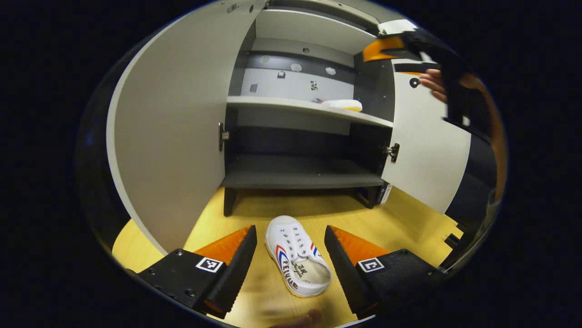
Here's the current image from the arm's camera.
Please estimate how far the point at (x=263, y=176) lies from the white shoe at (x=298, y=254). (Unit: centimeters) ~21.0 centimeters
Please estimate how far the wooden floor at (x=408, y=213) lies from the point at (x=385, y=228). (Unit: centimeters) ~18.4 centimeters
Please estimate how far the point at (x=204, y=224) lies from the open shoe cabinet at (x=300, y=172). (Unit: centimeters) ~29.7 centimeters
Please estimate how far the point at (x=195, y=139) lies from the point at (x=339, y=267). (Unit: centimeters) ~21.6 centimeters
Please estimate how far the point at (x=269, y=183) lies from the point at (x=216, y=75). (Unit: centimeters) ~25.8 centimeters
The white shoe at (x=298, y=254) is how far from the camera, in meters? Depth: 0.202 meters.
